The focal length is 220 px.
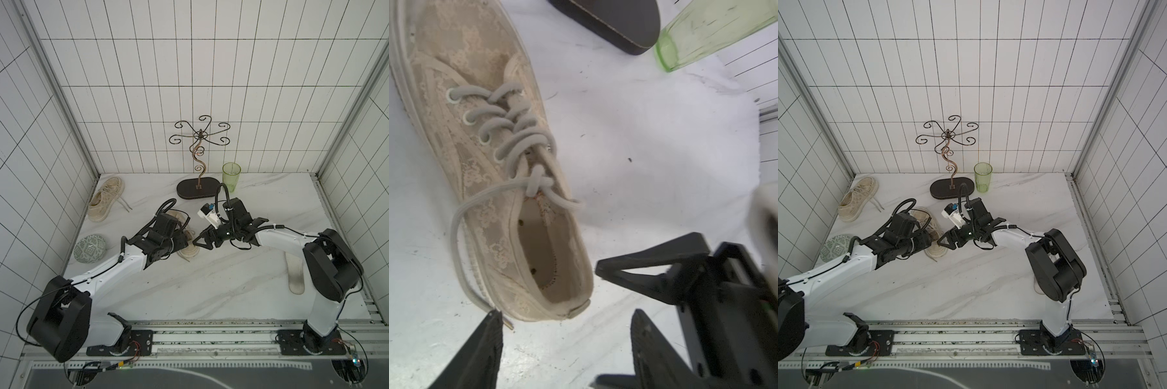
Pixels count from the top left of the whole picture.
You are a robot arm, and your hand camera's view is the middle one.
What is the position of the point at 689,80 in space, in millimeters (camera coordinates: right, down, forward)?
(193, -198, 431)

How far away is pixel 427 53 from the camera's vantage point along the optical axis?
126mm

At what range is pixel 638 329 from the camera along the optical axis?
0.086 metres

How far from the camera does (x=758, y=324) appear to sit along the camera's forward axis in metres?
0.124

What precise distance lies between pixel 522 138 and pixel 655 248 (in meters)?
0.118

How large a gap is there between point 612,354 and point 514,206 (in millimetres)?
230

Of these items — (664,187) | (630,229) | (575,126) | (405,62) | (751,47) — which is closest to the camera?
(405,62)

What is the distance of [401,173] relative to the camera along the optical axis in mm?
141

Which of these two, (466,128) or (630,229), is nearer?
(466,128)

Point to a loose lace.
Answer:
[472, 290]

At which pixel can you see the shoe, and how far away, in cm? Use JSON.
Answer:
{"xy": [495, 161], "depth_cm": 13.1}

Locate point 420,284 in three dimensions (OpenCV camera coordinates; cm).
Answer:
(-11.8, 6.1, 14.5)

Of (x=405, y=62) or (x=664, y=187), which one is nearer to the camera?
(x=405, y=62)

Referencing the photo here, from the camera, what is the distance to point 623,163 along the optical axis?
0.297 meters

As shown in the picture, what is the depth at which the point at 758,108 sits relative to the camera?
68.7 cm

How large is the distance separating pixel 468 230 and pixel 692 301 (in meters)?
0.170

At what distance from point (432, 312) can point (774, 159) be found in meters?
0.853

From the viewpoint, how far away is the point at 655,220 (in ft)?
1.100

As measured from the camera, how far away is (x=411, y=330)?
140 mm
